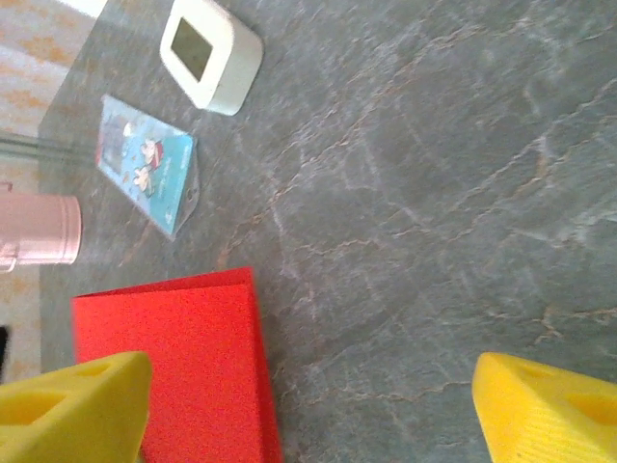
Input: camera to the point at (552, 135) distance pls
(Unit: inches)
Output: It's 4.9 inches away.
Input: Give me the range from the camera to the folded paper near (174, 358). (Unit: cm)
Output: About 18.8 centimetres from the camera.
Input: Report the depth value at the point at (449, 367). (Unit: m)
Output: Maybe 0.147 metres.
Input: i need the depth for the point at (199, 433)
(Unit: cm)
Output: Approximately 18.9 centimetres.
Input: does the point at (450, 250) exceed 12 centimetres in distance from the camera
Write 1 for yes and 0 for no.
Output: 1
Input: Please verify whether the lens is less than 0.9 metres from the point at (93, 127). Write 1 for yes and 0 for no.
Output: 1
